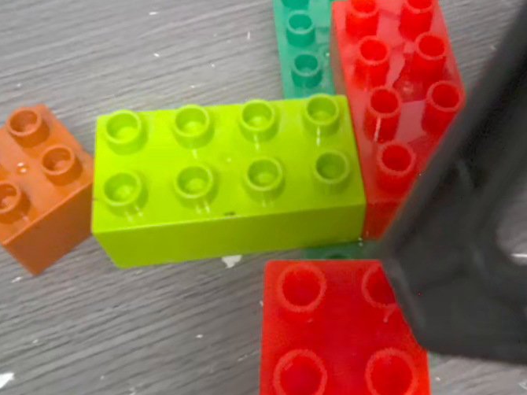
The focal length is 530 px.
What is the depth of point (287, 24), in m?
0.17
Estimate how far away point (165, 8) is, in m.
0.20
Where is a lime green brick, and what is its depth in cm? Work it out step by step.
Position in the image: (212, 179)
Edge pixels: (94, 192), (358, 165)
Apparent span = √((358 - 94)² + (192 - 165)²) = 265 px
Real span ≈ 6.2 cm
Depth = focal length × real span / apparent span = 530 × 6.2 / 265 = 12.4 cm
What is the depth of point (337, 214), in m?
0.13
